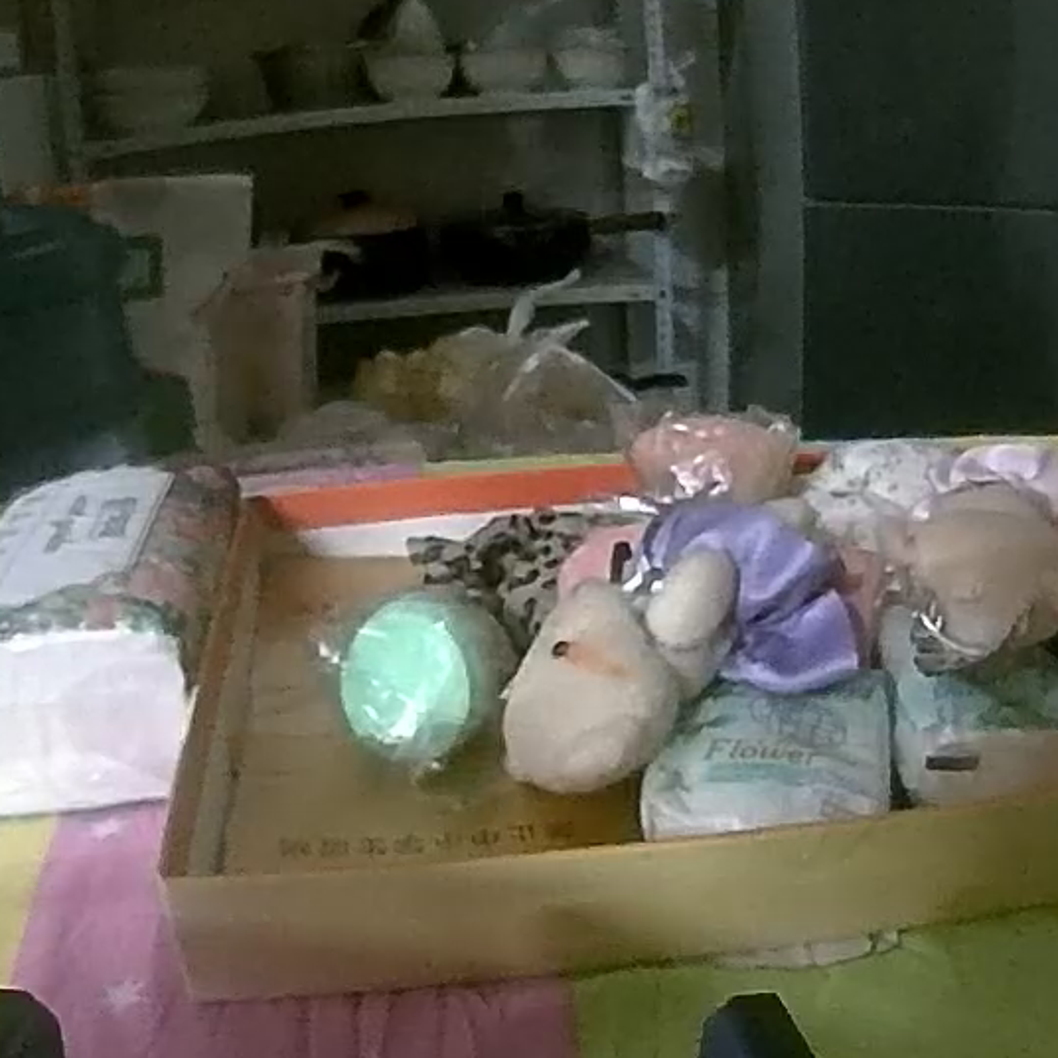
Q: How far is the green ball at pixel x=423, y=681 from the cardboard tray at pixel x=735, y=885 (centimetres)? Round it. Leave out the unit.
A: 10
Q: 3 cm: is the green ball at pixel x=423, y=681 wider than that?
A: Yes.
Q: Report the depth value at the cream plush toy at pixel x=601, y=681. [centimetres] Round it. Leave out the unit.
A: 27
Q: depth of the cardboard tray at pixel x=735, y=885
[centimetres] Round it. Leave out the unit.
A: 24
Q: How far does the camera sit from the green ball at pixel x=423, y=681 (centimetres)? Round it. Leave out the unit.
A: 31
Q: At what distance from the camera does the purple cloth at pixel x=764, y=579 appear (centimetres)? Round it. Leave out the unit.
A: 28
